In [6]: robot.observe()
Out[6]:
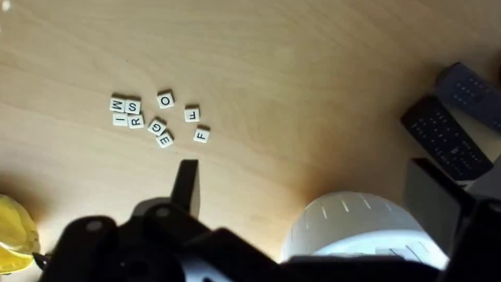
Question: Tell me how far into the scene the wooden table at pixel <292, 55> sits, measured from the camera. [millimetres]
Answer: About 479 mm

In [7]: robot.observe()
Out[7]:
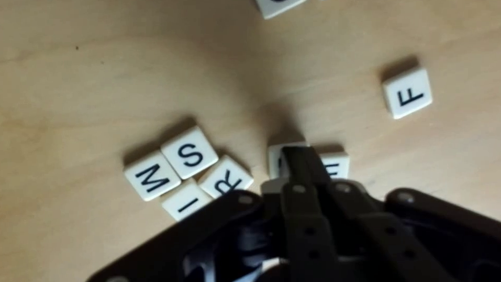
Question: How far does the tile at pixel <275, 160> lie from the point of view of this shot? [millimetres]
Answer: About 175 mm

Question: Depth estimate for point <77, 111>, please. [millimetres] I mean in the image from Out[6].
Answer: About 493 mm

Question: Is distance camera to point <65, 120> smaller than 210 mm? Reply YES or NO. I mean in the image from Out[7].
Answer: YES

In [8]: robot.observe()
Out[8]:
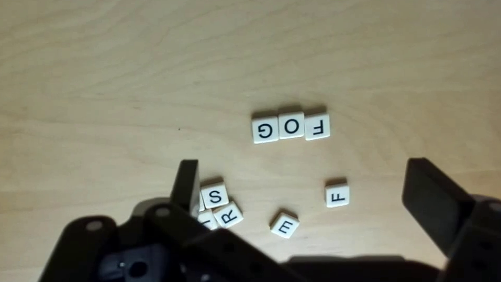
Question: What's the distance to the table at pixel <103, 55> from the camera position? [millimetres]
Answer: About 239 mm

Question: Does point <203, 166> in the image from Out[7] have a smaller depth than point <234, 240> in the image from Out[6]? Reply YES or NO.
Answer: NO

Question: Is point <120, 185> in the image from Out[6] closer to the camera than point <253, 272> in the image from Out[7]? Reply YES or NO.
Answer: NO

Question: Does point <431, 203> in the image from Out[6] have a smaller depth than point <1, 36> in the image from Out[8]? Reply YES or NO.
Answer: YES

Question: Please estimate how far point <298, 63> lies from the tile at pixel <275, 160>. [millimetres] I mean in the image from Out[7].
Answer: About 45 mm

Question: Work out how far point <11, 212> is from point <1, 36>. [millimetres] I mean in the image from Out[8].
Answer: About 131 mm

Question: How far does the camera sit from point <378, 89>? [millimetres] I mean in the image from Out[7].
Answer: About 172 mm

